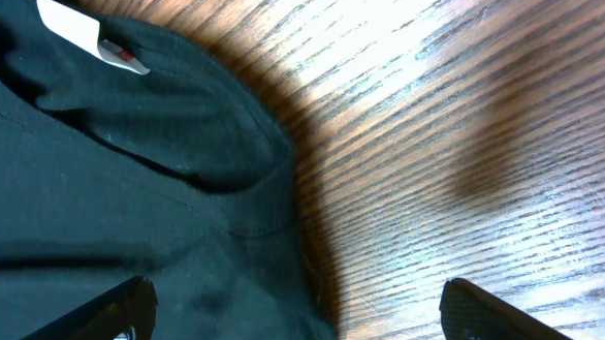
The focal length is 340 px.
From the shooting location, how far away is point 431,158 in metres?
0.12

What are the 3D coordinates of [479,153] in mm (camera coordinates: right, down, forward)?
(57, -5, 108)

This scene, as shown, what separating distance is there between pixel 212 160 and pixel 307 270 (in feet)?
0.21

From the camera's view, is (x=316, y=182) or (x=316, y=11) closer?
(x=316, y=11)

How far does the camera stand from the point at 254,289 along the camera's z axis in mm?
152

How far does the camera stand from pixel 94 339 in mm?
67

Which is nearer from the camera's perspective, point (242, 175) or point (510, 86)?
point (510, 86)

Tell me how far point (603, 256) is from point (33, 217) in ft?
0.87

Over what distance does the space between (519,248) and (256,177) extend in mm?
98

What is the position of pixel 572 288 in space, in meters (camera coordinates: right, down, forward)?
(0.091, 0.040, 0.113)

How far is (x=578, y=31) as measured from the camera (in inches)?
3.49

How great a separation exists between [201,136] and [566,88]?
4.81 inches

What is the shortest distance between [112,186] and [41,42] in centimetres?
6.9

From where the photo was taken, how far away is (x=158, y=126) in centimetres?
14.0

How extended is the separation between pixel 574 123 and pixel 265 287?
125mm

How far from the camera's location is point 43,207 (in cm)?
18.3

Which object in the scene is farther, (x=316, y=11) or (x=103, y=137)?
(x=103, y=137)

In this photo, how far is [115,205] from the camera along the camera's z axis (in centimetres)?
16.6

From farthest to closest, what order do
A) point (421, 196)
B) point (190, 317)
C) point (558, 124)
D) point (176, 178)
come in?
point (190, 317), point (176, 178), point (421, 196), point (558, 124)

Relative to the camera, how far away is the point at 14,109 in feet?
0.52

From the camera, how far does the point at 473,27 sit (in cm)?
9.7

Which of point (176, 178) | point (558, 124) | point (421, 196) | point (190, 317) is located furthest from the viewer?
point (190, 317)

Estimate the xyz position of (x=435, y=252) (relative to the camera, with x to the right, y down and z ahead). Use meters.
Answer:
(0.050, 0.031, 0.127)
